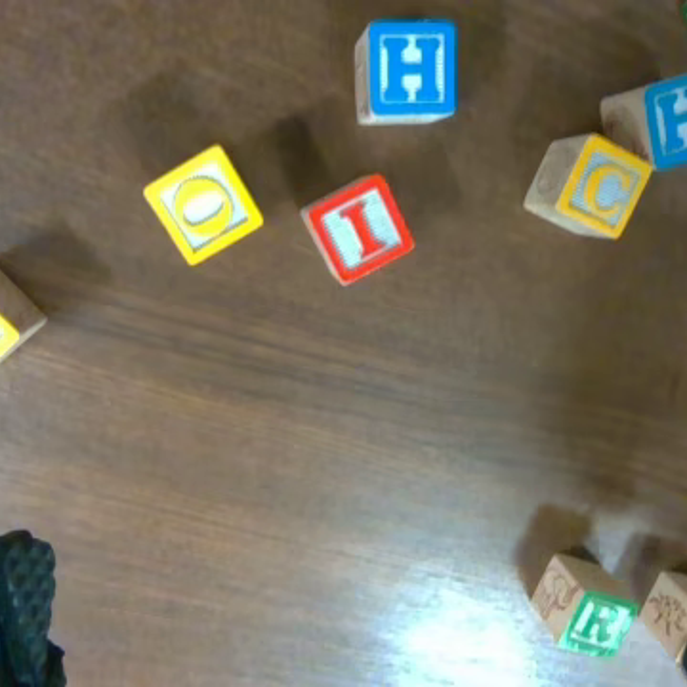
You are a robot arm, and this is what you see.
> To carry the adjacent red-lettered cube seen at 357,226 over to the blue-lettered cube seen at 663,121, should the arm head toward the left side of the frame?
no
> If the adjacent red-lettered cube seen at 357,226 and the blue-lettered cube seen at 663,121 swapped places, which one would move rightward in the picture, the blue-lettered cube seen at 663,121 or the adjacent red-lettered cube seen at 357,226?
the adjacent red-lettered cube
> Starting a slow downward pan at the top of the picture, which would a viewer see before the other: the blue-lettered cube seen at 663,121 or the adjacent red-lettered cube seen at 357,226?
the blue-lettered cube
> If this image were a map with north pointing down, which of the adjacent red-lettered cube seen at 357,226 or the blue-lettered cube seen at 663,121 would lie further north?
the adjacent red-lettered cube
